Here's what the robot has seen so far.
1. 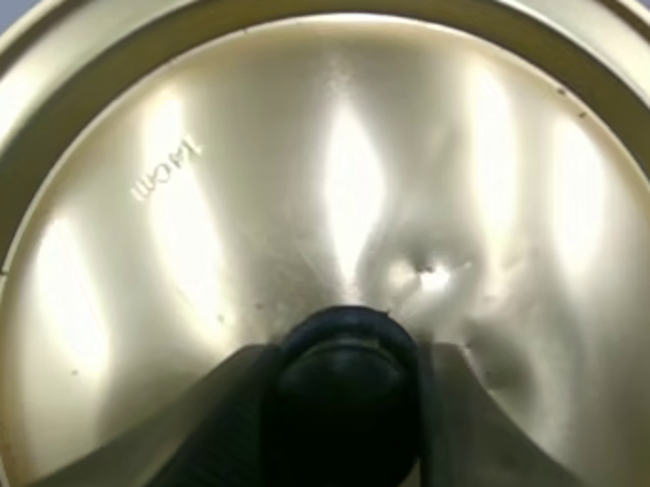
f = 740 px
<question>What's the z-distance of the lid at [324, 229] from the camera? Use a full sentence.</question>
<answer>From where the picture was taken, the lid at [324, 229] is about 14.4cm away.</answer>
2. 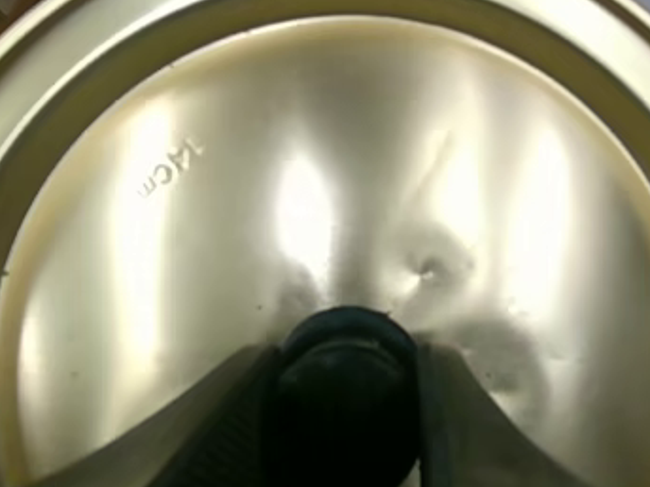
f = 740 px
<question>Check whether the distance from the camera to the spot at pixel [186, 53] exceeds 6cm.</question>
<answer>yes</answer>
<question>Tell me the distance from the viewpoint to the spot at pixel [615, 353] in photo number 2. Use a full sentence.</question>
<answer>The camera depth at the spot at pixel [615, 353] in photo number 2 is 13.6cm.</answer>
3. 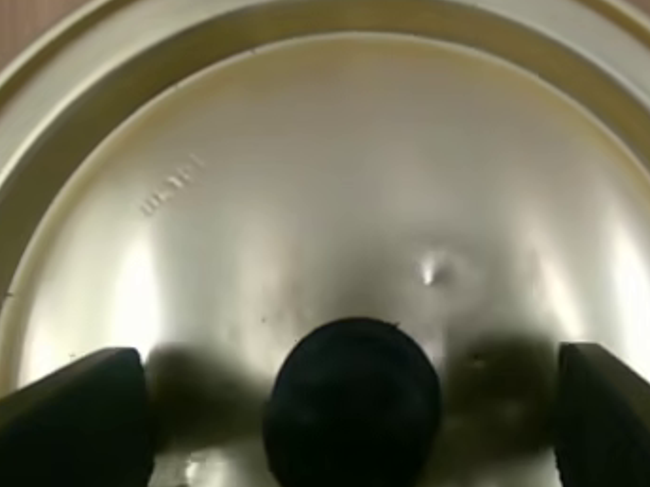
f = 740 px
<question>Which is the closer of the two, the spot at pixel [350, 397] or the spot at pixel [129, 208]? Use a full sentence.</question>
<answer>Between the spot at pixel [129, 208] and the spot at pixel [350, 397], the nearer to the camera turns out to be the spot at pixel [350, 397].</answer>
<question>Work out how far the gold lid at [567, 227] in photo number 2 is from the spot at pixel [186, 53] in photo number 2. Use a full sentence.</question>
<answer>From the gold lid at [567, 227] in photo number 2 to the spot at pixel [186, 53] in photo number 2 it is 8.1cm.</answer>
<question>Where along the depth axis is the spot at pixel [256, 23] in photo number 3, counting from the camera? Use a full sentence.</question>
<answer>The image puts the spot at pixel [256, 23] in photo number 3 at a depth of 13.7cm.</answer>
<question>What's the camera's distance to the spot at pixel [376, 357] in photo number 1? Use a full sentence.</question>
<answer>Relative to the camera, the spot at pixel [376, 357] in photo number 1 sits at a depth of 11.7cm.</answer>
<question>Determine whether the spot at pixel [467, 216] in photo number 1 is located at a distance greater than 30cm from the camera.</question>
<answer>no</answer>
